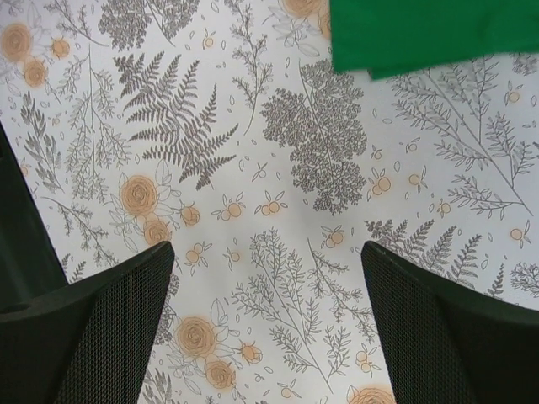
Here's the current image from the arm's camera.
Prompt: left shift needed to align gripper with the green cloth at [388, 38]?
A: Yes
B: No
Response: B

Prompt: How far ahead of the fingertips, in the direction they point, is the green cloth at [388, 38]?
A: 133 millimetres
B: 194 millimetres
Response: B

